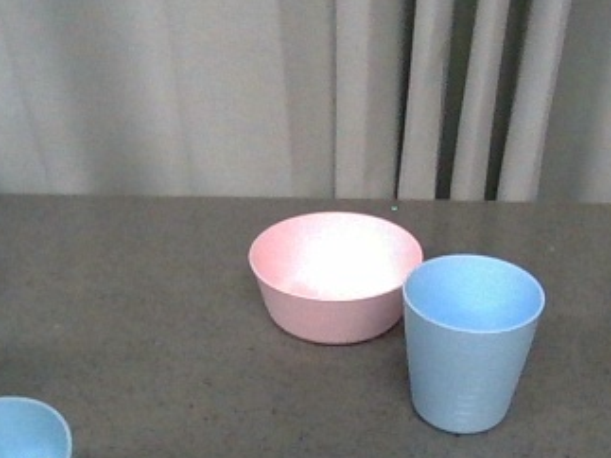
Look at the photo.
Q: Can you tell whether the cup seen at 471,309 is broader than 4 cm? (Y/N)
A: Y
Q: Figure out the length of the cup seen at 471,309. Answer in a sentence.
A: A ruler laid along the cup seen at 471,309 would read about 10.3 cm.
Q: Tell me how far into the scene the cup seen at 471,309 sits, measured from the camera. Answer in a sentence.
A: By my estimate, the cup seen at 471,309 is 45.4 cm from the camera.
